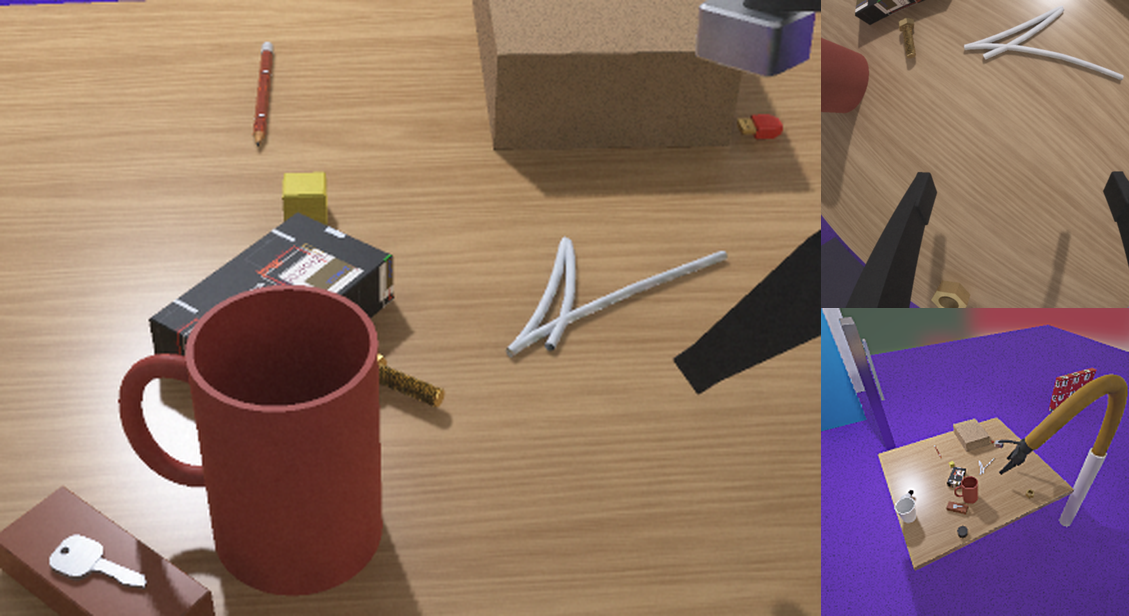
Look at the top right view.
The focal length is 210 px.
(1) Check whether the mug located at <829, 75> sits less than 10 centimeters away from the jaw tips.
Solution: no
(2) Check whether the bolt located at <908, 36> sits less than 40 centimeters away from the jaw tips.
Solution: yes
